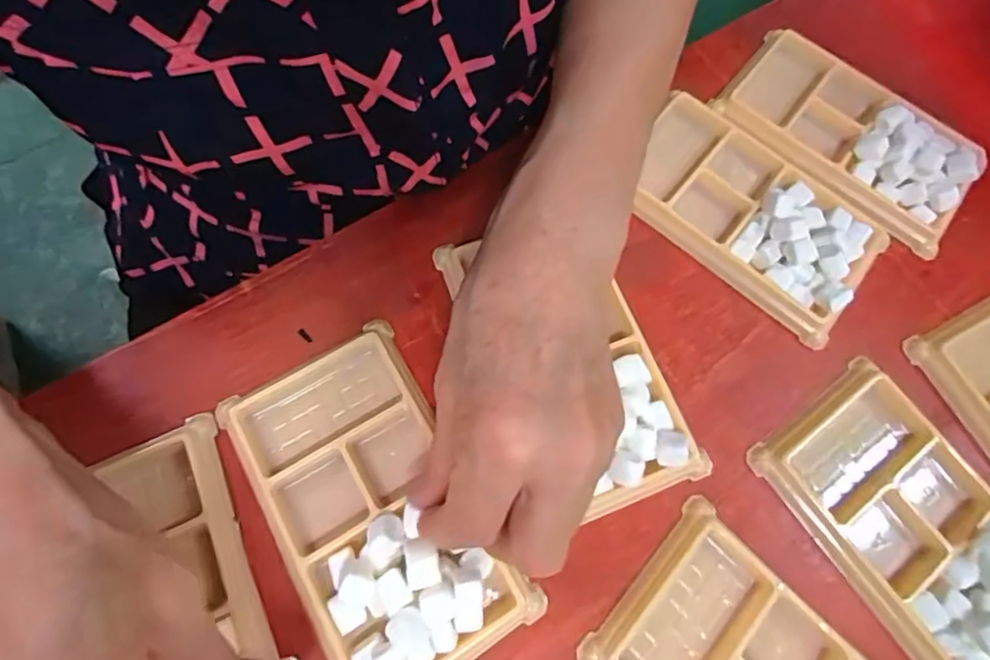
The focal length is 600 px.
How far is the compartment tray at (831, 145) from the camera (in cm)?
32.9
